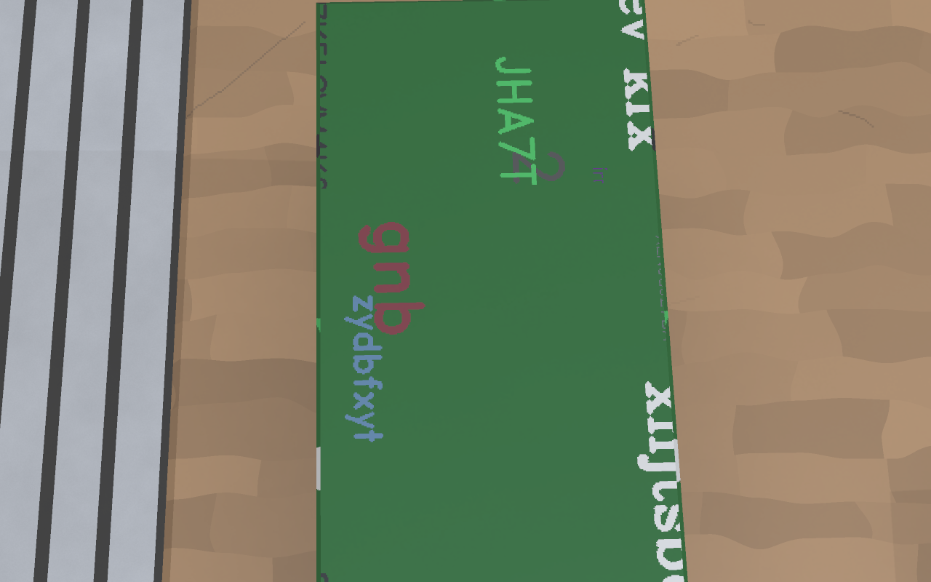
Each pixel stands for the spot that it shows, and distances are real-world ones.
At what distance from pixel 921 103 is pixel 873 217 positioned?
0.110 feet

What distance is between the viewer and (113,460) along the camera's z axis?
1.135m

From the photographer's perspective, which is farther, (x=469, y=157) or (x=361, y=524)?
(x=469, y=157)

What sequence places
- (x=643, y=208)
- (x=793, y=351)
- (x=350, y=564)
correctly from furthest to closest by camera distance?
(x=793, y=351) → (x=643, y=208) → (x=350, y=564)

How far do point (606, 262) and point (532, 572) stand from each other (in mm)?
61

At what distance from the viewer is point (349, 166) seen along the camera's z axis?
1.189 feet

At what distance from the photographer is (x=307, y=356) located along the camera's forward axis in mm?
432

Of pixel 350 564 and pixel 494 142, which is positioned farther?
pixel 494 142

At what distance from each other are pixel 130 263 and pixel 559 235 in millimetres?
855

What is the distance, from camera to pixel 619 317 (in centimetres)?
35.2

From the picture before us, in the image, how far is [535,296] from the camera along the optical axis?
35.3 cm

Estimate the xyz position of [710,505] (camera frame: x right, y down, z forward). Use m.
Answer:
(0.054, 0.047, 0.421)

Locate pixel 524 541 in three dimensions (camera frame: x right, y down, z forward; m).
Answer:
(0.010, 0.044, 0.336)

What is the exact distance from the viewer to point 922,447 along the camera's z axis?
16.80 inches

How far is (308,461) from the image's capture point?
1.388 feet

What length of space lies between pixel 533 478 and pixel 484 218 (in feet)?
0.169

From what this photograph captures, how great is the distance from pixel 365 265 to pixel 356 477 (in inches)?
1.62

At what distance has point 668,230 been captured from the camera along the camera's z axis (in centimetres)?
44.6

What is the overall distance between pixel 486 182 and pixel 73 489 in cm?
81.3

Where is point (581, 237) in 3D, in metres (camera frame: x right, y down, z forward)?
(0.022, -0.010, 0.358)

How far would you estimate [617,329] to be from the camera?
1.152 feet

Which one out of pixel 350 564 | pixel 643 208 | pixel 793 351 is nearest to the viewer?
pixel 350 564
